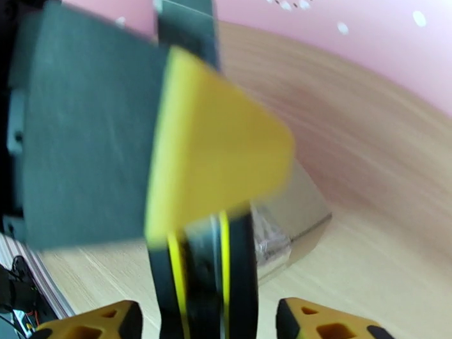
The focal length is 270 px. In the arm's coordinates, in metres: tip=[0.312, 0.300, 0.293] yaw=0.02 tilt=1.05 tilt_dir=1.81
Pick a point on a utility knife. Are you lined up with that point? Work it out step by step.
Utility knife: pixel (206, 266)
Spot straight below the gripper: (210, 312)
Offset right in the image ~ 0.006 m
Offset up in the image ~ 0.014 m
Image right, in the arm's axes = (cos(yaw), sin(yaw)) = (cos(0.02), sin(0.02)) = (1.000, 0.020)
Image up, in the arm's axes = (-sin(yaw), cos(yaw)) = (-0.020, 1.000)
Move = offset right * image right + offset up * image up = 0.006 * (1.000, 0.020) + 0.014 * (-0.020, 1.000) = (0.006, 0.014) m
New position = tip + move = (0.312, 0.300) + (0.006, 0.014) = (0.318, 0.314) m
Distance to move = sqrt(0.006**2 + 0.014**2) = 0.015 m
Lined up (within 0.02 m)? 0.015 < 0.02, so yes
